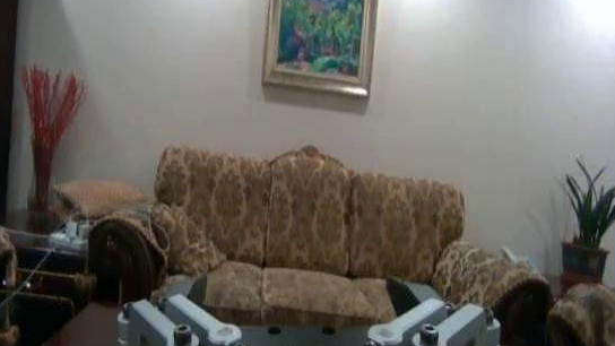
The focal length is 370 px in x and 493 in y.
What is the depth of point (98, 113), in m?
2.693
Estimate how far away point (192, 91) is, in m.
2.708
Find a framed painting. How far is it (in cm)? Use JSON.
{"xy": [321, 11], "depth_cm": 270.3}
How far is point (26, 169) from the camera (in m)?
2.705
